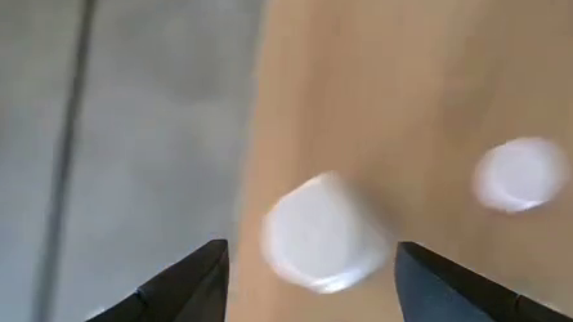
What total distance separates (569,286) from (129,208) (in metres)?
1.482

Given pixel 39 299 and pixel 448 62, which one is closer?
pixel 448 62

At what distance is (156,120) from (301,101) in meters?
1.320

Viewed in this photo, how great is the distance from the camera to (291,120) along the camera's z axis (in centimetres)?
26.4

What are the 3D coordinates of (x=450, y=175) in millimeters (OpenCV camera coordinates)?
(89, 8, 227)

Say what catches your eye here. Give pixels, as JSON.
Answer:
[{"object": "white bottle", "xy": [318, 229]}]

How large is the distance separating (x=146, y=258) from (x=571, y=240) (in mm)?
1432

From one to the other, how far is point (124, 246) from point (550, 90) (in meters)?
1.504

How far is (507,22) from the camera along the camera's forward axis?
0.225 metres

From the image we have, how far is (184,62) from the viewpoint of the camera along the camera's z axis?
4.826 feet

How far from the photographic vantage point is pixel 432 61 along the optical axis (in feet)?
0.779

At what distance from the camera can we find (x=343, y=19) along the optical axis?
10.25 inches

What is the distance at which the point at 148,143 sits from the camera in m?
1.494

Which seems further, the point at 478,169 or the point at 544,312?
the point at 478,169

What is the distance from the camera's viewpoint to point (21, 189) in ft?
5.624

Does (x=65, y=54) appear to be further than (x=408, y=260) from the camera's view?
Yes

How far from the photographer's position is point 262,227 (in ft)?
0.860

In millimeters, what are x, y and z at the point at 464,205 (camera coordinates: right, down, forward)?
(95, 24, 222)
